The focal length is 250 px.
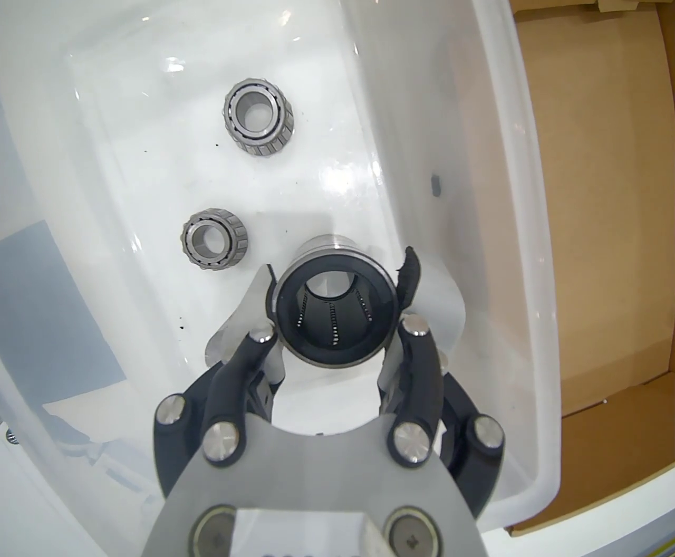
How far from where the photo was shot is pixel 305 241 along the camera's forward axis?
0.161m

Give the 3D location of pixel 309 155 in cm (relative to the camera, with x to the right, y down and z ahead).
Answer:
(-1.3, -6.8, 15.0)

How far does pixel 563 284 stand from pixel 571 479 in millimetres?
131

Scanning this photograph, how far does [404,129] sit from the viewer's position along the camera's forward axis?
0.391 feet

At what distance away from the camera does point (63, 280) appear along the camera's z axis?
16.6 cm

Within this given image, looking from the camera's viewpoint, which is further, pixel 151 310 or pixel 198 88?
pixel 151 310

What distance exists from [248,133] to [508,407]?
0.590ft

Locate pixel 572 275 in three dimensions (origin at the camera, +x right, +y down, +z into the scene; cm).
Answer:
(16.8, 0.5, 16.4)

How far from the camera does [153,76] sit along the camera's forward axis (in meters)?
0.140

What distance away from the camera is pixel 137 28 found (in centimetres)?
13.4

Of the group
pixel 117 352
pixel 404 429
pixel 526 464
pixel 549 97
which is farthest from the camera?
pixel 117 352

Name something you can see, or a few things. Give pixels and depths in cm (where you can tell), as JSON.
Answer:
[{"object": "steel cylindrical bushing", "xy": [337, 311]}, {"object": "larger silver roller bearing", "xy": [258, 117], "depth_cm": 14.3}, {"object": "smaller silver roller bearing", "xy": [213, 246], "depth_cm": 15.5}]

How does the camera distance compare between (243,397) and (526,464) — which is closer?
(243,397)

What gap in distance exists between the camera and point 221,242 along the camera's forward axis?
0.154 metres

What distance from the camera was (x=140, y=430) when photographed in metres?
0.192

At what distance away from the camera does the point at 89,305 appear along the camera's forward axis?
0.170 m

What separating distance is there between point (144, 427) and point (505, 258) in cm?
26.8

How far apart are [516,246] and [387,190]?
95 mm
